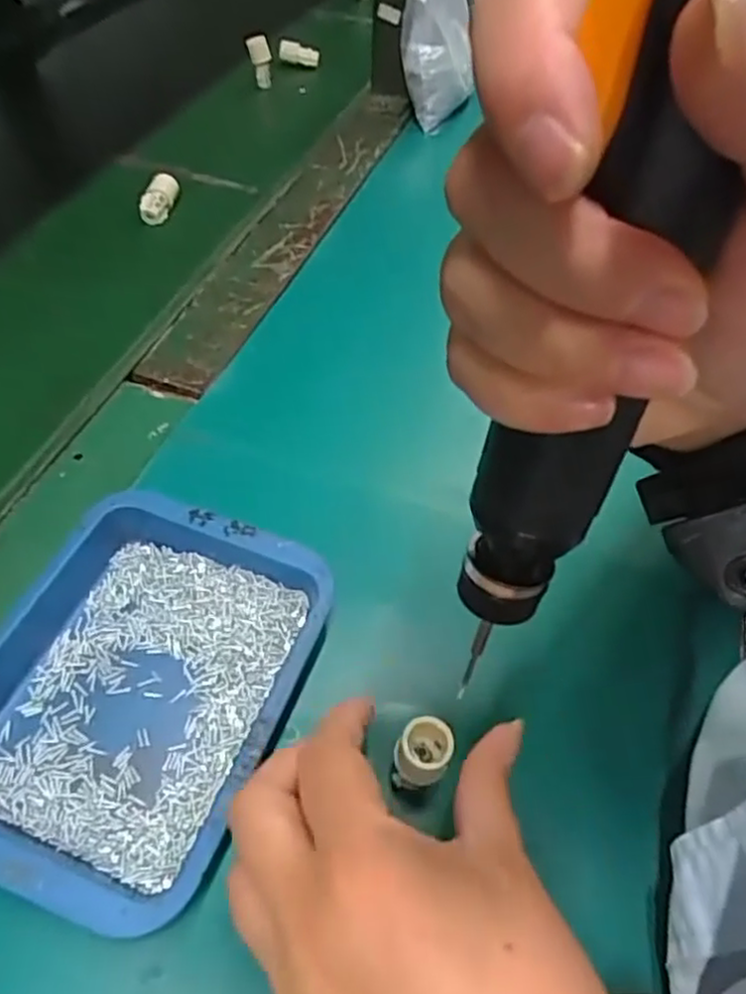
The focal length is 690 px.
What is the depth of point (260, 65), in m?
0.68
